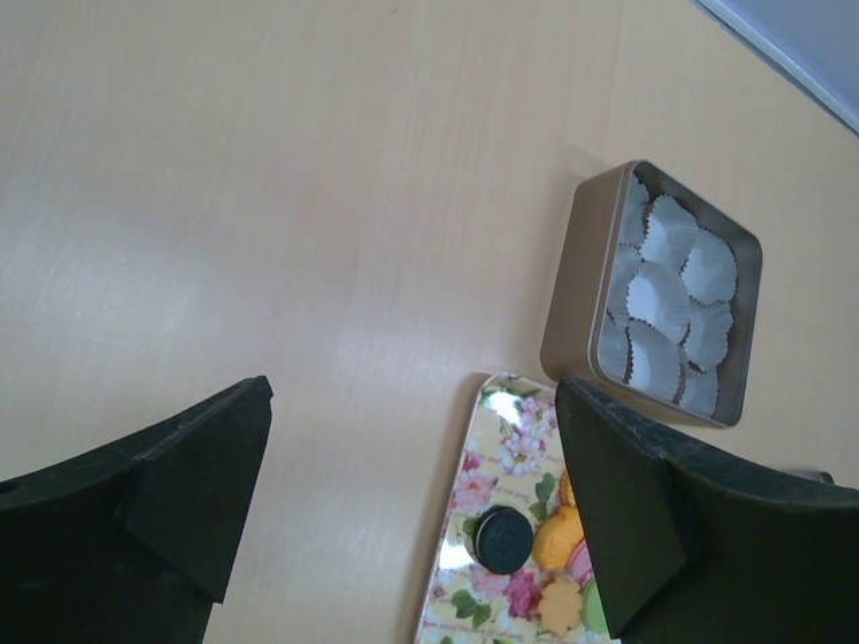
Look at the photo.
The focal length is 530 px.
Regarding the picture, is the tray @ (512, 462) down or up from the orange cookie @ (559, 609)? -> up
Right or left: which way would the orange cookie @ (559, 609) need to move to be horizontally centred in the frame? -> left
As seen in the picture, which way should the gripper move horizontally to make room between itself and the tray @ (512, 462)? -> left
